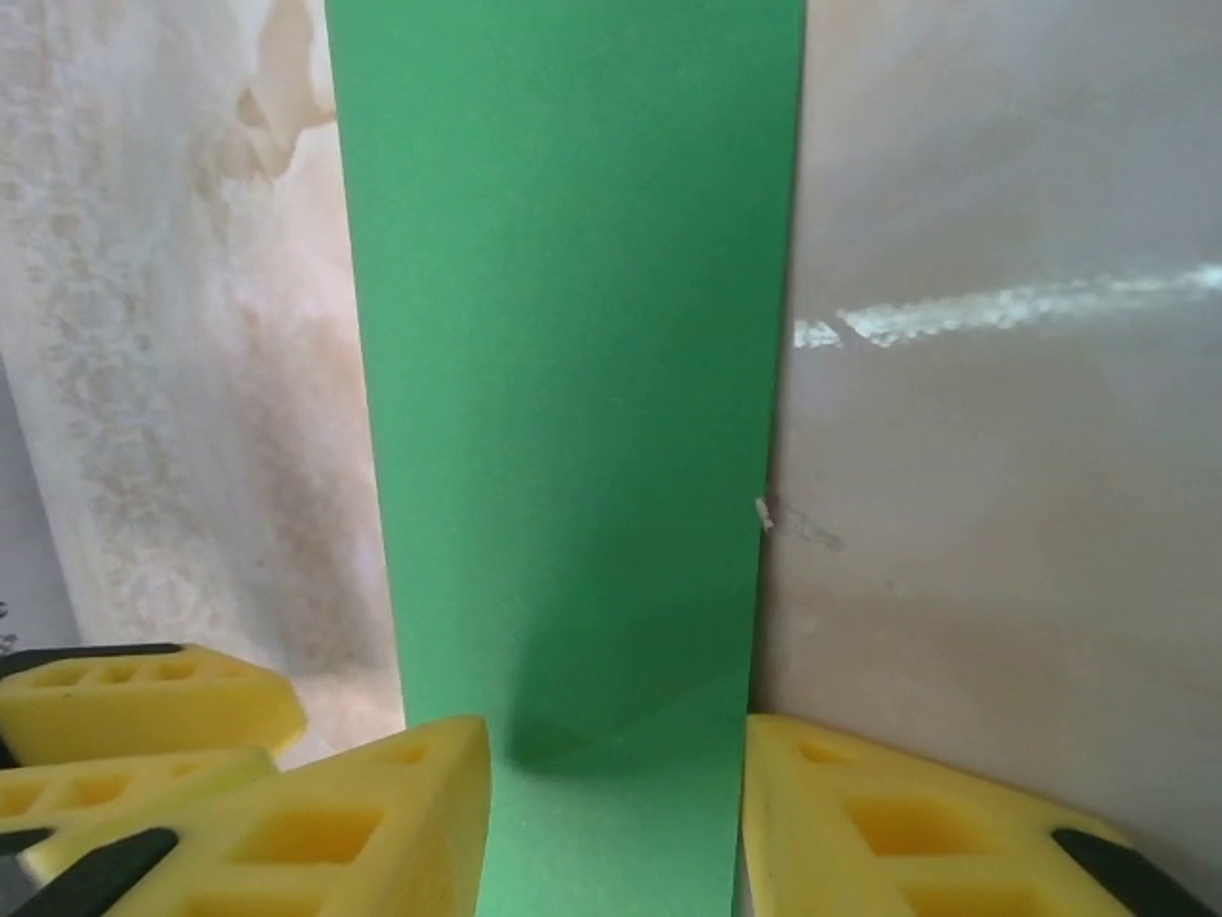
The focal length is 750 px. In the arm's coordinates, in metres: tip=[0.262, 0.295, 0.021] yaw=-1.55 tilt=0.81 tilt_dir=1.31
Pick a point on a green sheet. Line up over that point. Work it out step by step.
Green sheet: at (569, 167)
Where the gripper would land: (669, 718)
Gap right in the image ≈ -0.015 m
Gap up in the image ≈ 0.070 m
Image right, in the arm's axes = (cos(yaw), sin(yaw)) = (cos(-1.55), sin(-1.55)) = (0.021, -1.000)
Image up, in the arm's axes = (-sin(yaw), cos(yaw)) = (1.000, 0.021)
Move = gap right · image right + gap up · image up = -0.015 · (0.021, -1.000) + 0.070 · (1.000, 0.021) = (0.070, 0.016) m
Target = tip + move = (0.262, 0.295) + (0.070, 0.016) = (0.332, 0.311) m
Length of the move = √(0.070² + 0.016²) = 0.072 m
Lined up already (within 0.02 m)? 0.072 ≥ 0.02, so no
